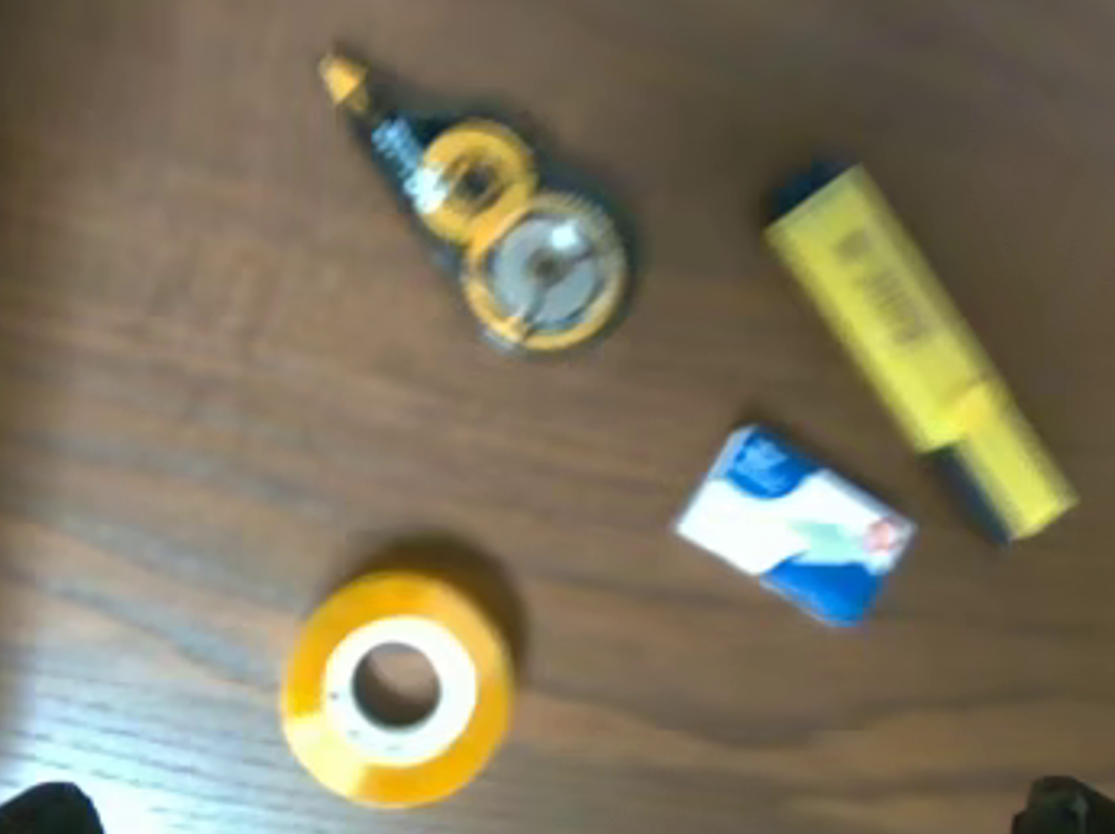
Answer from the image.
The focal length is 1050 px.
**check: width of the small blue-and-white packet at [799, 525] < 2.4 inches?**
Yes.

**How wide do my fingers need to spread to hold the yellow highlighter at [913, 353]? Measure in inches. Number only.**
1.2

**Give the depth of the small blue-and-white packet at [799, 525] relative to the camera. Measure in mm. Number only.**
269

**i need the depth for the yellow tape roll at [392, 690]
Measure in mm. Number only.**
272

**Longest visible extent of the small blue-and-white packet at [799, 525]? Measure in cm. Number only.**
5.5

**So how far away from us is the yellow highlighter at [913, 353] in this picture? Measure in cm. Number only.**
27.5

